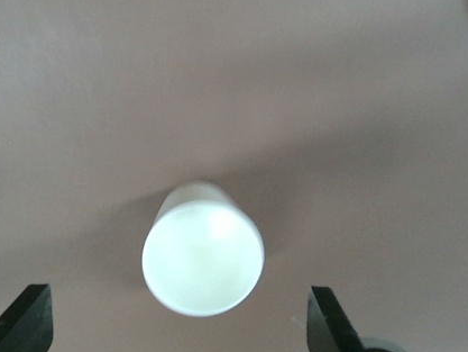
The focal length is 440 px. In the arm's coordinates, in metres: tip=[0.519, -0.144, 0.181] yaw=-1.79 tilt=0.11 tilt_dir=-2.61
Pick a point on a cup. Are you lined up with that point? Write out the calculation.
Cup: at (221, 256)
Where the gripper would land: (177, 218)
Offset right in the image ≈ 0.026 m
Offset up in the image ≈ -0.025 m
Image right, in the arm's axes = (cos(yaw), sin(yaw)) = (cos(-1.79), sin(-1.79)) = (-0.217, -0.976)
Image up, in the arm's axes = (-sin(yaw), cos(yaw)) = (0.976, -0.217)
Move = offset right × image right + offset up × image up = 0.026 × (-0.217, -0.976) + (-0.025) × (0.976, -0.217) = (-0.030, -0.020) m
Goal = tip + move = (0.519, -0.144) + (-0.030, -0.020) = (0.489, -0.164) m
Length of the move = √((-0.030)² + (-0.020)²) = 0.036 m
Lined up (within 0.02 m)? 0.036 ≥ 0.02, so no
